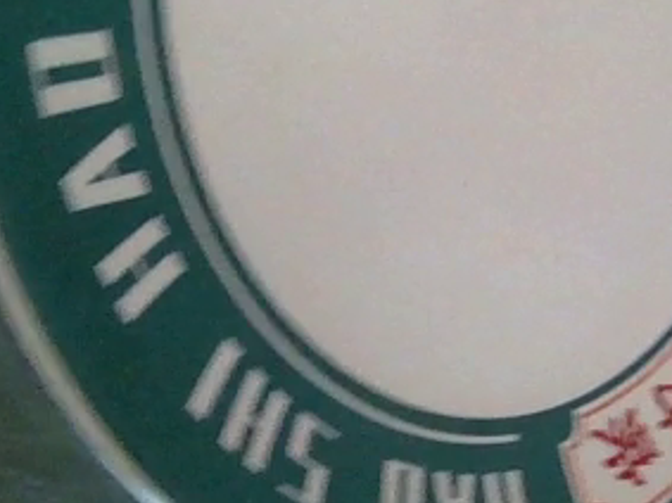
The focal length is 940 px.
The surface at (86, 352) sits 9.5 cm from the camera.
When the surface at (127, 456) and the surface at (573, 274) are compared by camera distance, the farther is the surface at (573, 274).
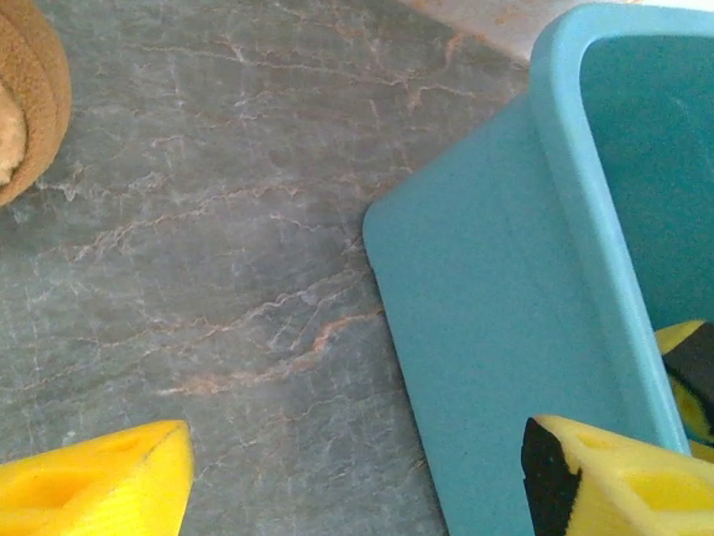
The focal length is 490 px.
The surface at (184, 454) sits 9.3 cm from the camera.
When the surface at (410, 154) and the surface at (339, 370) are compared by camera distance, the farther is the surface at (410, 154).
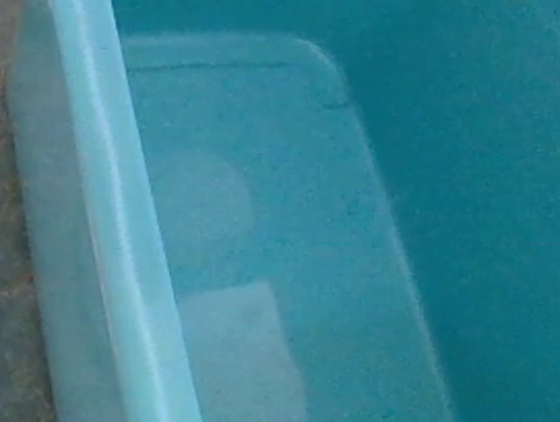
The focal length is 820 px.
The surface at (503, 15) sits 34.0 cm from the camera.
When the surface at (246, 356) and the surface at (122, 232) are compared by camera distance, the farther is the surface at (246, 356).
